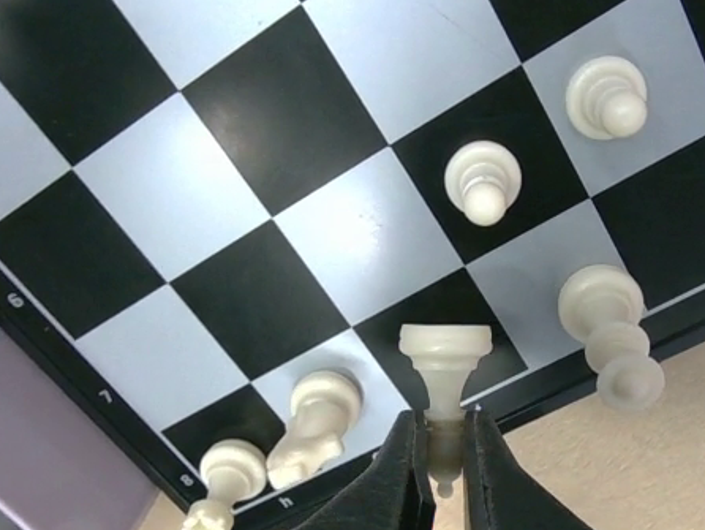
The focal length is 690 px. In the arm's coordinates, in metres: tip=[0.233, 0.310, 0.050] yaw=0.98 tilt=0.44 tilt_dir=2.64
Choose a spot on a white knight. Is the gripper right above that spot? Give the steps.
White knight: at (315, 421)
Where the gripper would land: (451, 370)
Gap right in the picture ≈ -0.032 m
Gap up in the picture ≈ -0.007 m
Picture right, in the arm's axes = (cos(yaw), sin(yaw)) = (cos(0.98), sin(0.98)) = (0.557, 0.830)
Picture up, in the arm's axes = (-sin(yaw), cos(yaw)) = (-0.830, 0.557)
Move = gap right × picture right + gap up × picture up = -0.032 × (0.557, 0.830) + (-0.007) × (-0.830, 0.557) = (-0.012, -0.030) m
Goal = tip + move = (0.233, 0.310) + (-0.012, -0.030) = (0.221, 0.280) m
Distance to move = √((-0.012)² + (-0.030)²) = 0.032 m
Lined up (within 0.02 m)? 0.032 ≥ 0.02, so no
